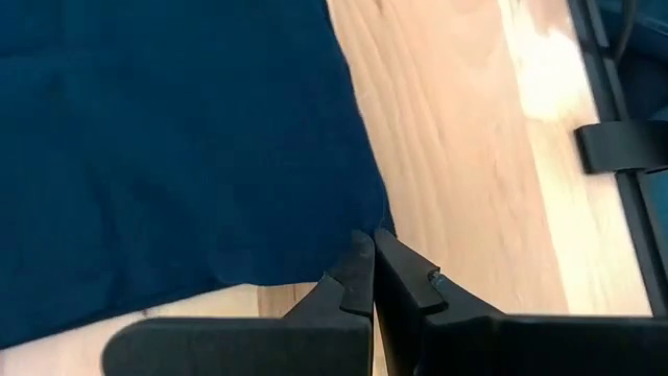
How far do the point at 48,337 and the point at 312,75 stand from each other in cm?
15.4

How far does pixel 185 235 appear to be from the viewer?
140mm

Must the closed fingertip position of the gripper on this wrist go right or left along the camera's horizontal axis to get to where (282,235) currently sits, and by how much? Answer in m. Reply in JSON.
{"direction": "left", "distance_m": 0.034}

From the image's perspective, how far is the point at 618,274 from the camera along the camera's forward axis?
16.7cm

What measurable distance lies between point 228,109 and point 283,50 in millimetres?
40

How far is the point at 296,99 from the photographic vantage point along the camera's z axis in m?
0.16

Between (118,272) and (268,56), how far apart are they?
115 mm

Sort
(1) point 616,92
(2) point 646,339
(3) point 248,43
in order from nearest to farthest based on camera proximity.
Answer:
(2) point 646,339
(3) point 248,43
(1) point 616,92

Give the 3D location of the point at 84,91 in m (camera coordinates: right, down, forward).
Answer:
(-0.111, -0.044, 0.147)

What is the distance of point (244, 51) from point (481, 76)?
0.12m

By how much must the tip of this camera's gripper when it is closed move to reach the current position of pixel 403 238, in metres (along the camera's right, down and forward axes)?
(0.021, 0.002, 0.046)

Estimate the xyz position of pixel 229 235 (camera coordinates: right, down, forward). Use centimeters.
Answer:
(-4.6, 1.8, 14.3)

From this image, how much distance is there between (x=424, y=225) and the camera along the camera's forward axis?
0.16m

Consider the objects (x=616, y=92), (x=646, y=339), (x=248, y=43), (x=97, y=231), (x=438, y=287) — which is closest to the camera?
(x=646, y=339)

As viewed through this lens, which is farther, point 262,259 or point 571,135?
point 571,135

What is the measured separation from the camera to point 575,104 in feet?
0.61

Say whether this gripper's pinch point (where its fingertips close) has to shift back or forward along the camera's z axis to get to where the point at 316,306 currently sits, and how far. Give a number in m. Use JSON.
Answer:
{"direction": "back", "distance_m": 0.050}

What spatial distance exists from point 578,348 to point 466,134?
14.9 centimetres

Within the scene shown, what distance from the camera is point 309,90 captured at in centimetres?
16.3

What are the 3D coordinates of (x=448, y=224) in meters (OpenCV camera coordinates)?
(0.053, 0.015, 0.160)

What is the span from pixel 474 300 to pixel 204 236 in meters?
0.11

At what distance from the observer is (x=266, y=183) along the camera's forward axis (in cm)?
15.0

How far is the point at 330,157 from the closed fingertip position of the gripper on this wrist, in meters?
0.06

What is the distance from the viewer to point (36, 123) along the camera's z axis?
0.14 m

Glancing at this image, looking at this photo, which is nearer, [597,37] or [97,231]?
[97,231]

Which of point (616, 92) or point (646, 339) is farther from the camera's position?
point (616, 92)

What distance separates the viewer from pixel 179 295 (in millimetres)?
136
